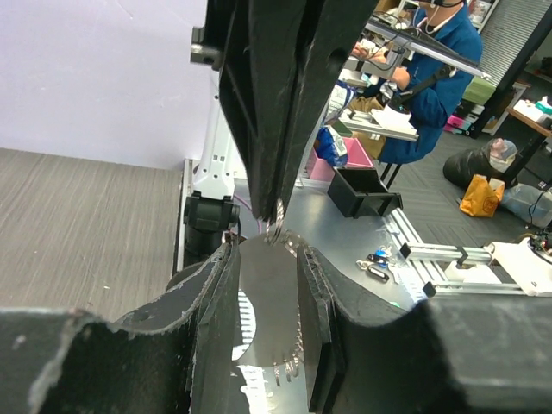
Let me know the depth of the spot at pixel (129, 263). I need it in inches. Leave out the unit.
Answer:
22.6
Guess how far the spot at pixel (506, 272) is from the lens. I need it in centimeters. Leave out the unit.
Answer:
81.1
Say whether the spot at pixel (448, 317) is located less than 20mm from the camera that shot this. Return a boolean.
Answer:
False
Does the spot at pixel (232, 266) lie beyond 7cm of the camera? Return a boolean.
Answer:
True
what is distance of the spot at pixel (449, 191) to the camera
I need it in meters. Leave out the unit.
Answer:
3.121
